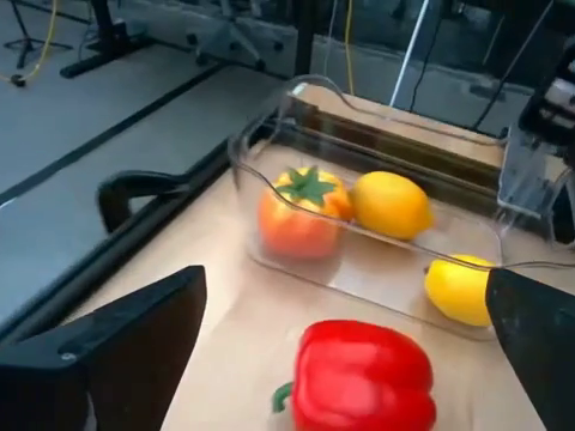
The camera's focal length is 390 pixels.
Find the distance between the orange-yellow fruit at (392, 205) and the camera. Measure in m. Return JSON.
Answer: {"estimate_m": 0.328}
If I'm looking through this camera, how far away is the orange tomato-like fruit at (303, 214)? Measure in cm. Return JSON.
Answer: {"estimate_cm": 30.0}
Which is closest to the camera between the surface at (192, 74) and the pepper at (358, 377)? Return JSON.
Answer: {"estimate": "pepper at (358, 377)"}
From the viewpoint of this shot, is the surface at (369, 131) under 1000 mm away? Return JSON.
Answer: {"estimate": true}
